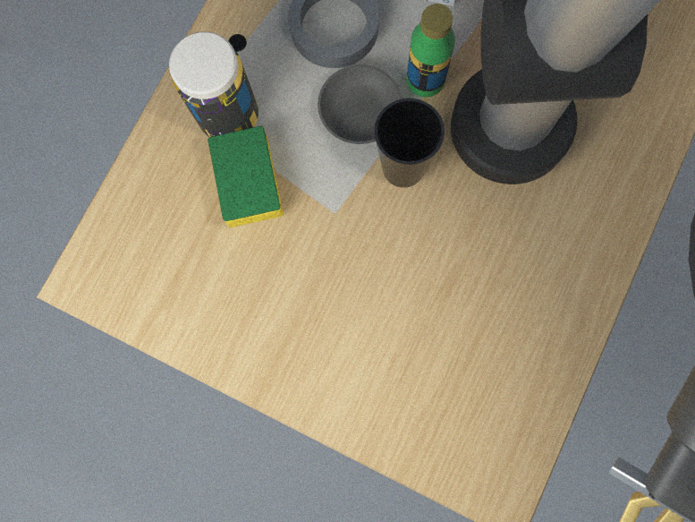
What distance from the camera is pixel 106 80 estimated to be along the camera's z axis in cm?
161.5

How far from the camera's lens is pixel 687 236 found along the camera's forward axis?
1.503 m

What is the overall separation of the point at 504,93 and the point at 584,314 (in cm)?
28.3

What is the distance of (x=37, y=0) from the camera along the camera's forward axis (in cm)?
166.0

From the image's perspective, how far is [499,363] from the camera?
71.9cm

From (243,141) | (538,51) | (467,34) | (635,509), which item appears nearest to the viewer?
(635,509)

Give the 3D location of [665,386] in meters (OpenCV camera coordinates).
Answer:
(0.669, 0.263, 1.443)

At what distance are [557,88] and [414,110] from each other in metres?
0.162

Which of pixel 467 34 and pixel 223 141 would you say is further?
pixel 467 34

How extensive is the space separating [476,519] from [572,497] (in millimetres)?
821

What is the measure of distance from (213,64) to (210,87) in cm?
2.3

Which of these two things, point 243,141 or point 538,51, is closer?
point 538,51

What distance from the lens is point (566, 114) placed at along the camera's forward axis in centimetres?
73.3

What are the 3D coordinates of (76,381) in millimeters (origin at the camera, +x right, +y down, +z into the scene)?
(-586, 261, 1481)

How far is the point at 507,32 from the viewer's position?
0.527 meters

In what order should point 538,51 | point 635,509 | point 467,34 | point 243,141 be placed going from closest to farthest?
point 635,509 → point 538,51 → point 243,141 → point 467,34

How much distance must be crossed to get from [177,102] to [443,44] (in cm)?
31.1

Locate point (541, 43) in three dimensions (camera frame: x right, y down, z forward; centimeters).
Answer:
(14.5, -16.3, 51.5)

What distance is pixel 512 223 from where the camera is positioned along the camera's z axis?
747 millimetres

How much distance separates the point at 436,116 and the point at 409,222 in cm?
13.3

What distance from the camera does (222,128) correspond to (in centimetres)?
72.9

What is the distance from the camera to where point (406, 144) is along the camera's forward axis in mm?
754

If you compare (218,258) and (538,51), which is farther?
(218,258)
